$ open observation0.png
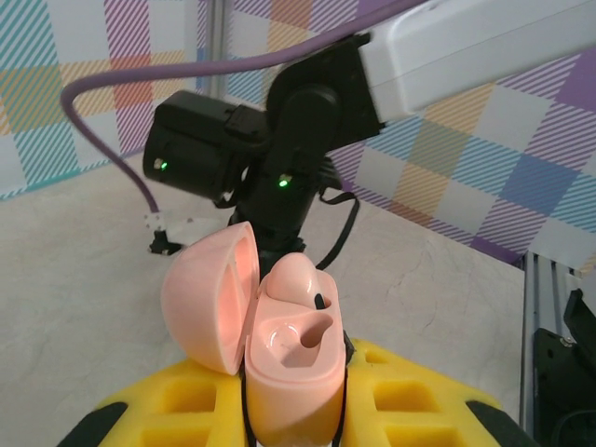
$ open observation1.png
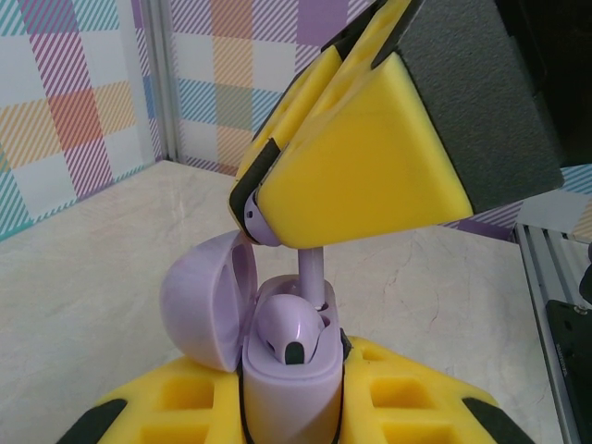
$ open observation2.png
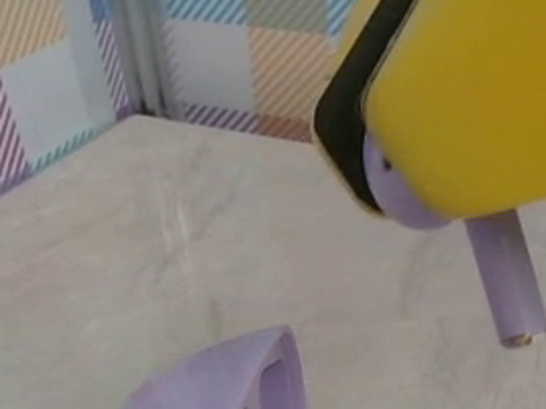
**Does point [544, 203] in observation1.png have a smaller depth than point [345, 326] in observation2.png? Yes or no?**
no

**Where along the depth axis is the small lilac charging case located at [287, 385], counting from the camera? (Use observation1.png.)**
6.5 centimeters

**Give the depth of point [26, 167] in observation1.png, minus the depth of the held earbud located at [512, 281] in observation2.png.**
47.3 centimeters

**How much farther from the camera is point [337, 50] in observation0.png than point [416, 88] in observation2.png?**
12.5 centimeters

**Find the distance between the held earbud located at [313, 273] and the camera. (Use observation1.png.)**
8.6 centimeters

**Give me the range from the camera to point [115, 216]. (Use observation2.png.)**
65.1 centimeters

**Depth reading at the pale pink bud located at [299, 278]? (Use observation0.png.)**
8.8 centimeters

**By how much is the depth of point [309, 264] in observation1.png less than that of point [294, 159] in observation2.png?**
62.9 centimeters

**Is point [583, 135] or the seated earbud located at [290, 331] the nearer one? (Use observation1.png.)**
the seated earbud located at [290, 331]

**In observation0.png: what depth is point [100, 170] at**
63.3 centimeters

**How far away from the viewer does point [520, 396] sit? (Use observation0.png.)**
41.4 centimeters

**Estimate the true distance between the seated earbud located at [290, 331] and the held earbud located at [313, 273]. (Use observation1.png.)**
1.9 centimeters

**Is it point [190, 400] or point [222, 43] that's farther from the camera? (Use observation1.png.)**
point [222, 43]

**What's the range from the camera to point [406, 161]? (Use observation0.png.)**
71.7 centimeters

